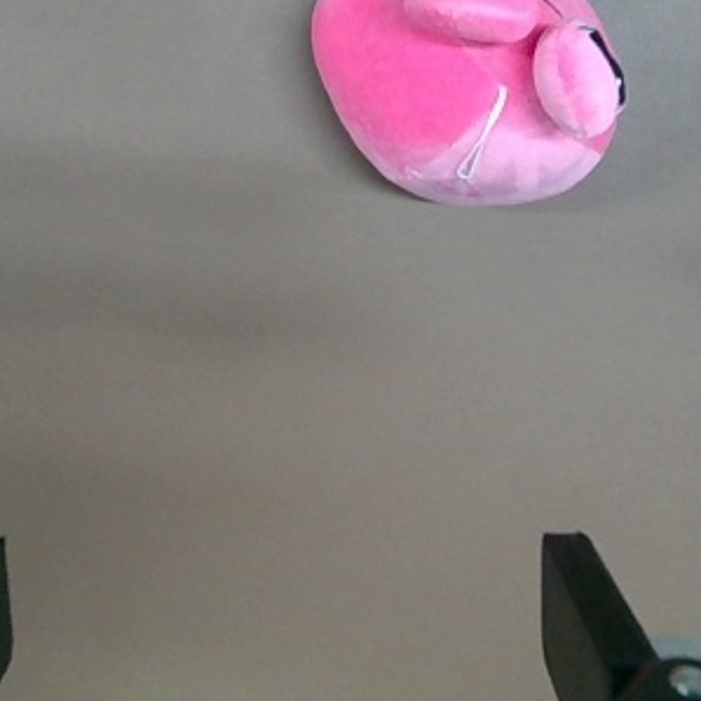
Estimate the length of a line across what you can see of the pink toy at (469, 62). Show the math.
Physical span ≈ 15.6 cm
Opposite edges: (340, 117), (593, 11)
Span in the image = √((593 − 340)² + (117 − 11)²) = 274 px
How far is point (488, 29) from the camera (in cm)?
42.4
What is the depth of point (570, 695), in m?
0.131
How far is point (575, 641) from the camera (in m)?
0.128
